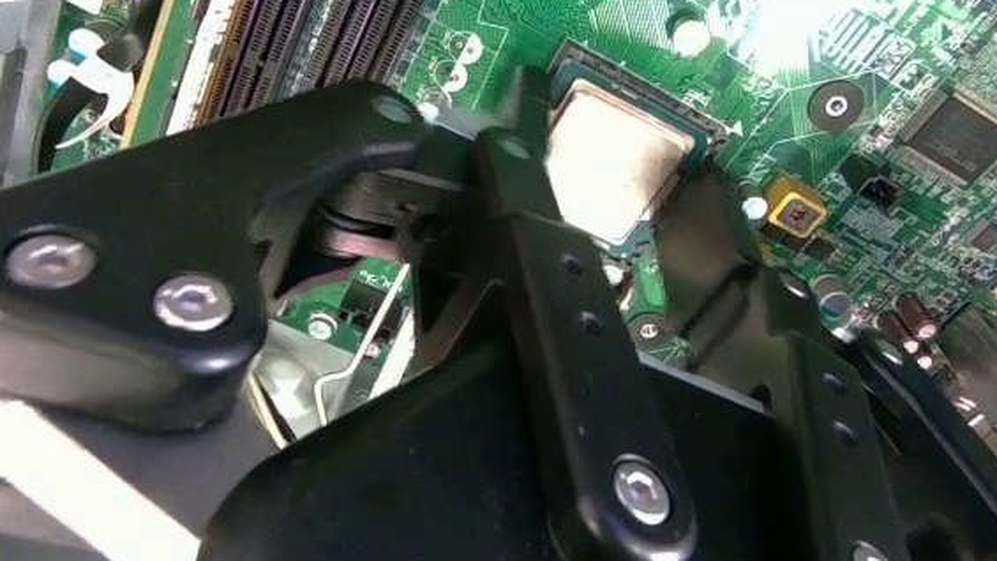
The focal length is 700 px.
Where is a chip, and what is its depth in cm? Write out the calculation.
Location: (959, 138)
Opposite edges: (934, 171), (981, 105)
Span in pixels = sqrt((981 - 934)^2 + (171 - 105)^2) = 81 px
Physical span: about 1.7 cm
Depth = focal length * physical span / span in pixels = 700 * 1.7 / 81 = 14.7 cm
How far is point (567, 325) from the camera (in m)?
0.08
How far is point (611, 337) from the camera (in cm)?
8.1
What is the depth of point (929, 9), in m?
0.14
